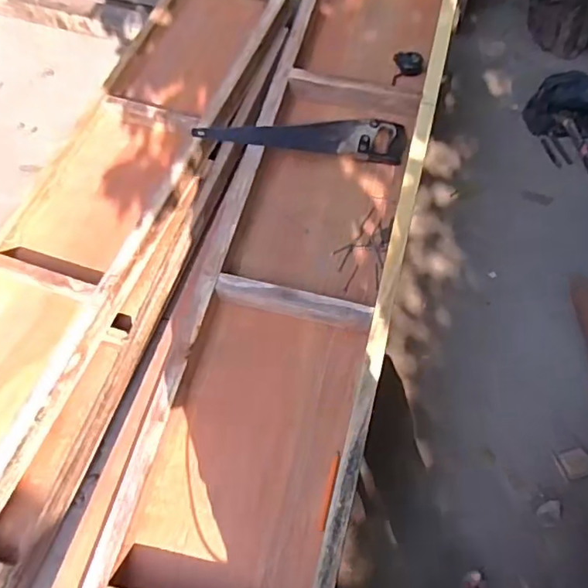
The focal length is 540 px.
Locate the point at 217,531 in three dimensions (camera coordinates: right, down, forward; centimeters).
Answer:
(-13.9, 43.0, 92.8)

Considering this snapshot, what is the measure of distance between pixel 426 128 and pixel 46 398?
3.636 feet

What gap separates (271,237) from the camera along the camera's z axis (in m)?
1.236

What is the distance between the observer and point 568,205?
1.650 m

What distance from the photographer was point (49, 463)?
1.310 meters

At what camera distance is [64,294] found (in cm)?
143.8

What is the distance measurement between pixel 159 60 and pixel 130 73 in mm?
101

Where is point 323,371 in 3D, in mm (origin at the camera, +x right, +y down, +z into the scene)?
(59, 160, 1068)

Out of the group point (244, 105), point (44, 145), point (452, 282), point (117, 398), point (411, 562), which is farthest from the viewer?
point (44, 145)

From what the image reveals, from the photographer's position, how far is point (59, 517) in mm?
1243

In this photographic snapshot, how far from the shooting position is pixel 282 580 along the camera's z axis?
0.872m

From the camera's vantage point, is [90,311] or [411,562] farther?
[90,311]

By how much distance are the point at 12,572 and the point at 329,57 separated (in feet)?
4.839

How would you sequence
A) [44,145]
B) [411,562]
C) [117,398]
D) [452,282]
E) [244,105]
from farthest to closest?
[44,145]
[244,105]
[452,282]
[117,398]
[411,562]

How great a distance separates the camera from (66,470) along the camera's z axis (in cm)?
128.4

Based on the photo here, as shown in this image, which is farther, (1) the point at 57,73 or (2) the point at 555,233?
(1) the point at 57,73

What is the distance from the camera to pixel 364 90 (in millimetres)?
1397

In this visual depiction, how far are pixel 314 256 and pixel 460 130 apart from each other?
36.34 inches

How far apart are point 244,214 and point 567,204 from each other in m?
1.037

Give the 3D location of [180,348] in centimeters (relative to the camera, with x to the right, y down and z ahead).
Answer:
(-21.9, 11.1, 105.5)

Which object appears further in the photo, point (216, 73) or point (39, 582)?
point (216, 73)

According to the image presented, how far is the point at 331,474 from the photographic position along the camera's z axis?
0.956m

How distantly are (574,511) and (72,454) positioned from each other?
120.0 cm
